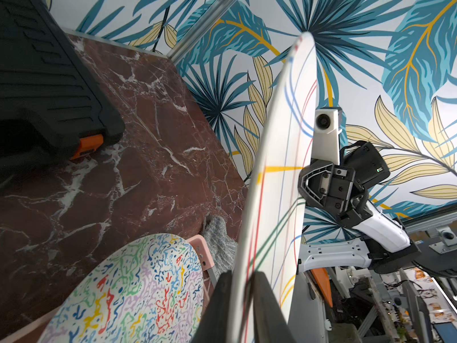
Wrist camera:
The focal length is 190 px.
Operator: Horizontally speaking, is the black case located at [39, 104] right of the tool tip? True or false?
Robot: false
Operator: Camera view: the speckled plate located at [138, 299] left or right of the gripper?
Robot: left
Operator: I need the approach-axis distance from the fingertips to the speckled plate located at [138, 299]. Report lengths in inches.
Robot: 3.7 inches
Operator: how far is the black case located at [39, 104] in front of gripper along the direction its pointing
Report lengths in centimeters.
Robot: 19.7 centimeters
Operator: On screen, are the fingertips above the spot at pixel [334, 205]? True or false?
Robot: false
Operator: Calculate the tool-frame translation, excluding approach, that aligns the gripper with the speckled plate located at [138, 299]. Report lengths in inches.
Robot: left: 5.5 inches and down: 6.8 inches
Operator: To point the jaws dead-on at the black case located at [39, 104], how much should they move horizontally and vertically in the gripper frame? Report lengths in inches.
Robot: left: 10.4 inches and up: 1.9 inches
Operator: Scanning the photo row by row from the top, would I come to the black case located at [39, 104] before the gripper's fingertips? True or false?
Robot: true
